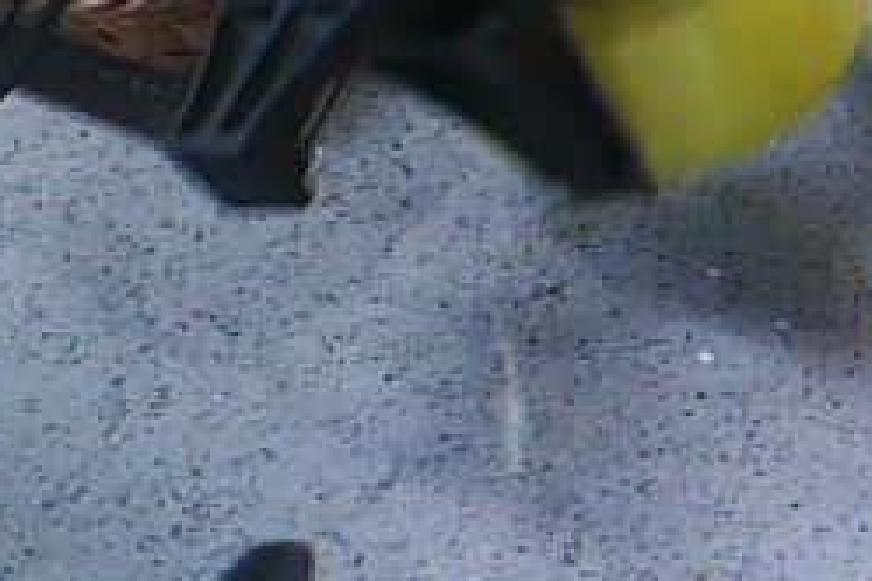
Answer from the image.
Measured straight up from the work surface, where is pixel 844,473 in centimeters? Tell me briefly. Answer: Its height is 0.0 centimeters.
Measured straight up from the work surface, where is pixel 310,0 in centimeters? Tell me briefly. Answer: Its height is 13.3 centimeters.
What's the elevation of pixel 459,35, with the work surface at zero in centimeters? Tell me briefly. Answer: Its height is 11.1 centimeters.
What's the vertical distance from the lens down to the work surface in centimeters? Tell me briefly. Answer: The camera is at 31.3 centimeters.
